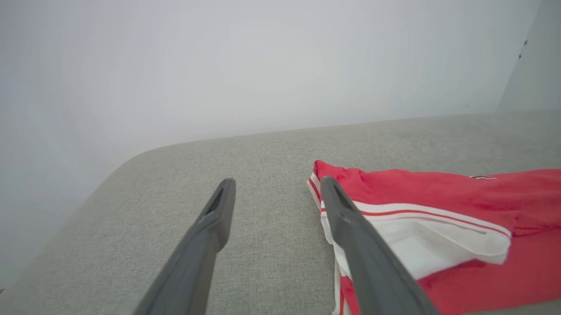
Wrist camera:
Q: Which is farther away in this picture, the garment @ 438,218 or the spot at 247,172?
A: spot at 247,172
Q: distance camera the spot at 231,169
In inches, please.
A: 14
Q: dist the garment @ 438,218 to the spot at 231,169 (inches)?
A: 11
Q: Range to the spot at 495,78 (inches)?
A: 24
